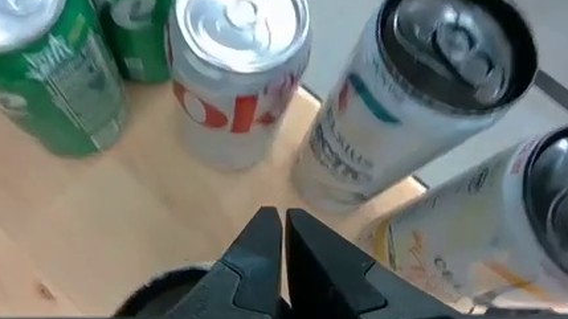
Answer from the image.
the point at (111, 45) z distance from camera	23.4 centimeters
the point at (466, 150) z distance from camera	143.3 centimeters
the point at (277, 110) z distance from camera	20.2 centimeters
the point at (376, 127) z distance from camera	15.9 centimeters
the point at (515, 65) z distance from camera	14.5 centimeters
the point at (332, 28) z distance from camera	150.3 centimeters
